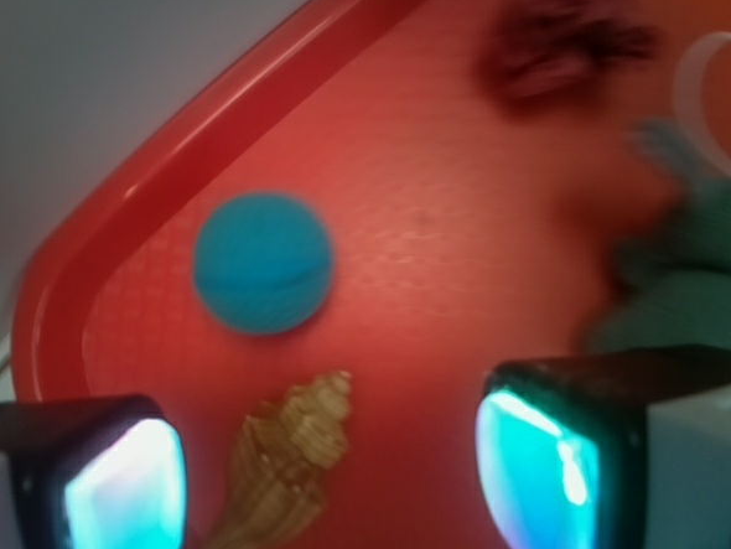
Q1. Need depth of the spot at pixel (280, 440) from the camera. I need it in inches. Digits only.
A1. 4.9

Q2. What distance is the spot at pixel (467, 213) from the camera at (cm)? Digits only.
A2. 13.6

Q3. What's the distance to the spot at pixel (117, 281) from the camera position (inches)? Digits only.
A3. 5.3

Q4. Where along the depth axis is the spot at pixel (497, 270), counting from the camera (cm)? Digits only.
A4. 13.5

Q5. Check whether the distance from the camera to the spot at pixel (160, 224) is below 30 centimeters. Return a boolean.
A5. True

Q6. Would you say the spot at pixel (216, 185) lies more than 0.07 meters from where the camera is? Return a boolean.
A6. True

